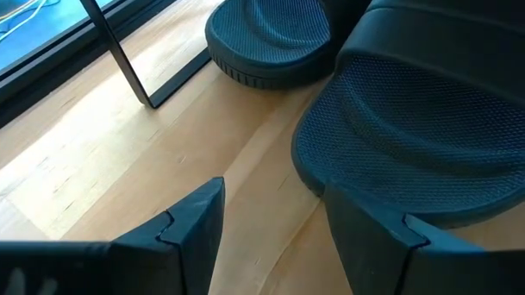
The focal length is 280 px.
Aligning the claw with the black slide near [278, 28] in the end effector's frame takes one centimetre right and six centimetres up.
The gripper's remaining advance to be level with the black slide near [278, 28] is nine centimetres.
